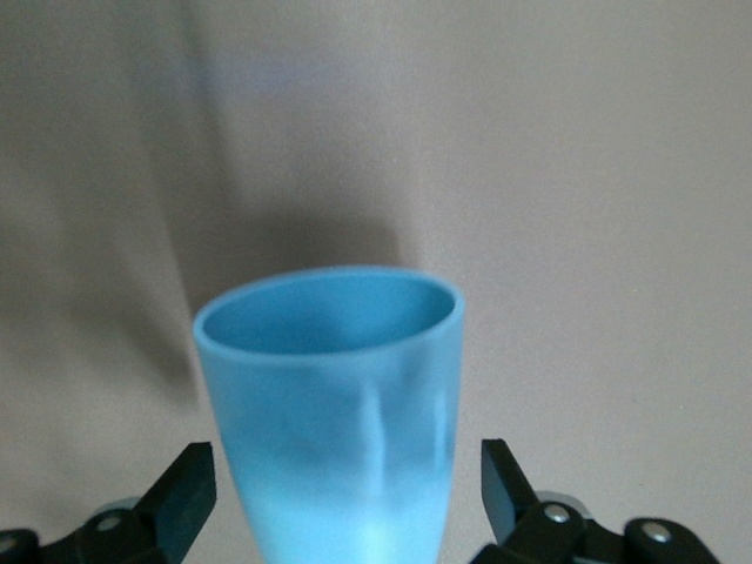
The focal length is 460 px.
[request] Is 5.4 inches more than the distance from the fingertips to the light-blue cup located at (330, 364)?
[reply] yes
